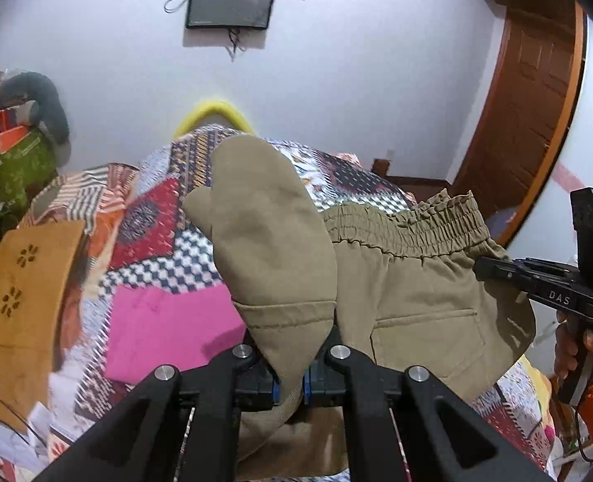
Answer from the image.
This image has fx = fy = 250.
Operator: Tell me if point 120,340 is beyond 0.4 ft from the camera.
Robot: yes
Operator: Where in the image do you see a pink cloth, and how far from the camera (in feet)?
Robot: 168,331, 1 ft
Operator: What's the distance between point 349,103 and point 486,147? Answer in a sentence.
Robot: The distance from point 349,103 to point 486,147 is 4 ft.
